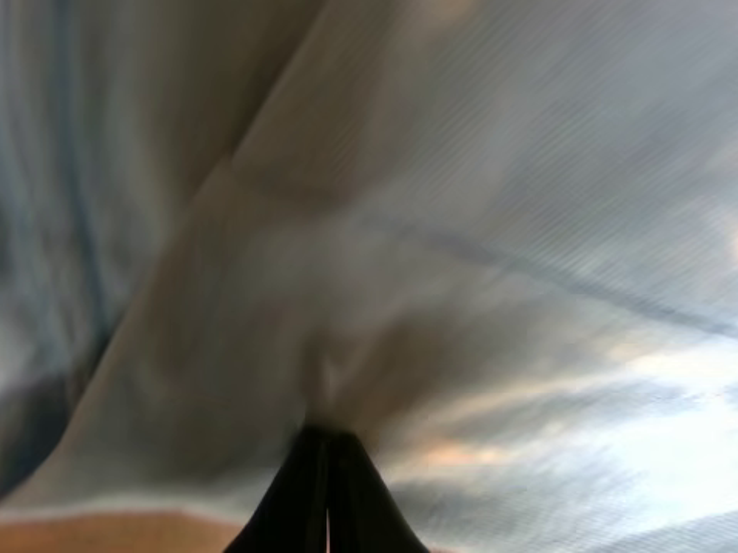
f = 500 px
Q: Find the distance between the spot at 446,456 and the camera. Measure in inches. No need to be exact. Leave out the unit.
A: 4
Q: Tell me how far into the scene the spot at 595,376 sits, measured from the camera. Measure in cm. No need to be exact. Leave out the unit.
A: 9
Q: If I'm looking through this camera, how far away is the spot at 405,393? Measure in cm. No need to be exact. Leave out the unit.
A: 9
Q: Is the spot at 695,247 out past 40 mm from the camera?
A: Yes.
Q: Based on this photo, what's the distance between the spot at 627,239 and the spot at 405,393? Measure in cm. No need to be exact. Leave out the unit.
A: 4
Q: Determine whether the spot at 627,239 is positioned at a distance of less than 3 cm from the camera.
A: No.
